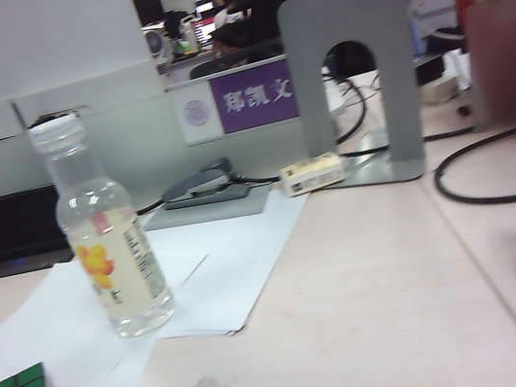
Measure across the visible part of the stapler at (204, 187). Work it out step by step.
Physical size ≈ 5.1 cm
Edges: (201, 169), (207, 204)
Size in the image = sqrt((207 - 201)^2 + (204 - 169)^2) = 36 px
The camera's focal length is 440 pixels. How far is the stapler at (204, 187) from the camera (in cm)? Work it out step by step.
Depth = focal length * physical size / size in the image = 440 * 5.1 / 36 = 62.3 cm
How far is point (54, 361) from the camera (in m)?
0.421
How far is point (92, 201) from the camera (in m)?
0.368
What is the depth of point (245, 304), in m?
0.411
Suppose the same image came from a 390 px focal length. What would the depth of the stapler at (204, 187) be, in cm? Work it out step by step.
Depth = focal length * physical size / size in the image = 390 * 5.1 / 36 = 55.2 cm
